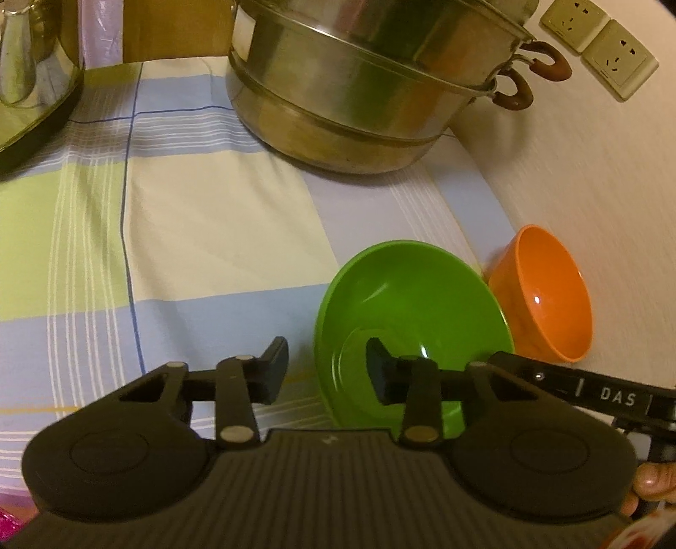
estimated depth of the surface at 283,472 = 4.8 cm
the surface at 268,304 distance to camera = 23.6 cm
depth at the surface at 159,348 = 19.2 cm
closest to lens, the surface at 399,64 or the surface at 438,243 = The surface at 399,64
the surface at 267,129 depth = 27.1 cm
